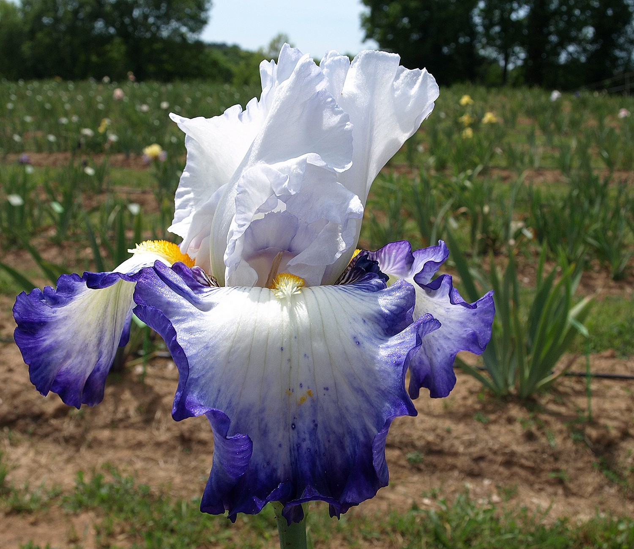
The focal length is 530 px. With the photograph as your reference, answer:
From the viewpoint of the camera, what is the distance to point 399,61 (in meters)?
0.87

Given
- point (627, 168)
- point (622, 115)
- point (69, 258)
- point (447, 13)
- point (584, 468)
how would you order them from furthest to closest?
point (447, 13), point (622, 115), point (627, 168), point (69, 258), point (584, 468)

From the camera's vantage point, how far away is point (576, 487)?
2.15m

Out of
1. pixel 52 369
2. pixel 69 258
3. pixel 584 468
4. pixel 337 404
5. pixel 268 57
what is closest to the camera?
pixel 337 404

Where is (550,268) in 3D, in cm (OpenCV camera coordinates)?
(177, -5, 403)

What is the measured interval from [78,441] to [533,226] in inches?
132

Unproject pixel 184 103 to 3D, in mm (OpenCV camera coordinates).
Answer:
(-2446, -3158, 9852)

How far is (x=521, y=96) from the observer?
33.7 ft

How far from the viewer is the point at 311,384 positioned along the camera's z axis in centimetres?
67

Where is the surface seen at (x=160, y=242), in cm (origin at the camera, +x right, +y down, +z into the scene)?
(-30, -6, 103)

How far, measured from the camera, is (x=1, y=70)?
3550 centimetres

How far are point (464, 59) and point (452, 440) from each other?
1108 inches

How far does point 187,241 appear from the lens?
0.94 m

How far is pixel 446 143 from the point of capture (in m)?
6.49

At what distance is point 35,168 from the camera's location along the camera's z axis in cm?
644

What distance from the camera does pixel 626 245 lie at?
13.2ft

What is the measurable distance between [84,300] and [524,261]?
12.8ft

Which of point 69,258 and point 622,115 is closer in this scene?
point 69,258

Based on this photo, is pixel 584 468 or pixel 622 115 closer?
pixel 584 468

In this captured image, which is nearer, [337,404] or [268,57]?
[337,404]

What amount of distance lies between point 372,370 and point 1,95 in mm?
11898

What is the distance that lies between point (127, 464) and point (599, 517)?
1867 mm

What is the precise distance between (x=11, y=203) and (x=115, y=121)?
517 cm
